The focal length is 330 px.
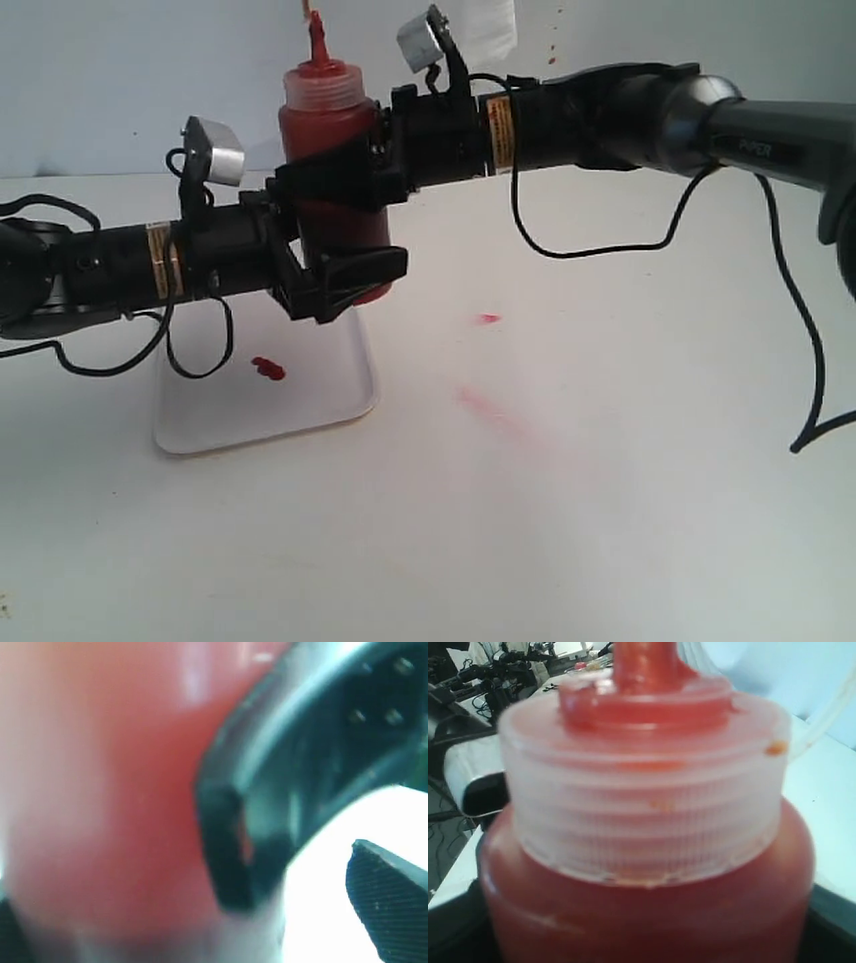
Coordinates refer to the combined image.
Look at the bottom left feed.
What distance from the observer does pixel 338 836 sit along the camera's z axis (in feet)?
1.51

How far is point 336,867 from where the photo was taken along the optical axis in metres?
0.40

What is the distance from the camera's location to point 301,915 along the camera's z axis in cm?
32.8

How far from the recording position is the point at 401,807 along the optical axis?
566 millimetres

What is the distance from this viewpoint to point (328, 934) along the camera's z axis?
31.4cm

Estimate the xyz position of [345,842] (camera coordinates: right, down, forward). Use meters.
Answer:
(0.175, 0.052, 0.451)

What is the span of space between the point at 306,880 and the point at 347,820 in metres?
0.17

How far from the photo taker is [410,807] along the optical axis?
0.57 metres

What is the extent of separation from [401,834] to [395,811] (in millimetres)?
74

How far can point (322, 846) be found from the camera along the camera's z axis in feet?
1.42

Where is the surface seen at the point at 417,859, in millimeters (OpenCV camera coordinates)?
(263, 73, 442)

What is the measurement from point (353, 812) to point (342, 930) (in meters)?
0.25

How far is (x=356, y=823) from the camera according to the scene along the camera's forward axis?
19.63 inches

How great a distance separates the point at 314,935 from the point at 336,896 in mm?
64
